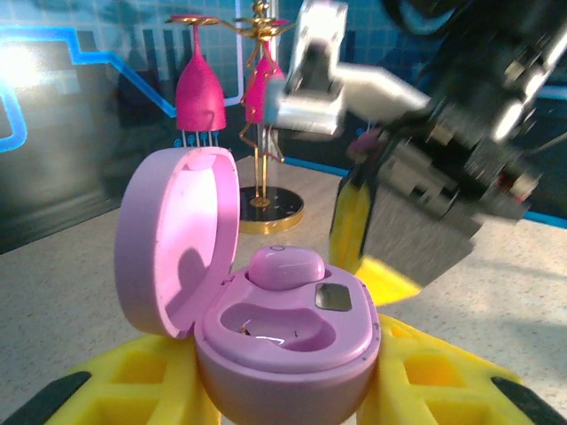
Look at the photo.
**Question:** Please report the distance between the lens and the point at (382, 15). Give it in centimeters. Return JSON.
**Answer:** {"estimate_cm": 67.5}

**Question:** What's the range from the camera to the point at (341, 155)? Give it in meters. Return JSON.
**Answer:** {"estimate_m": 0.840}

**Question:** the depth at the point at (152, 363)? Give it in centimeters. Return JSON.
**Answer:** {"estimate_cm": 6.6}

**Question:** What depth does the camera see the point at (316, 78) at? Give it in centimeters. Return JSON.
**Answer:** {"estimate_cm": 15.8}

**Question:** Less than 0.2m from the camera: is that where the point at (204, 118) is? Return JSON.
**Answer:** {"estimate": false}

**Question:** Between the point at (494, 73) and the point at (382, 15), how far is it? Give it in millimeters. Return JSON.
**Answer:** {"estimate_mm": 614}

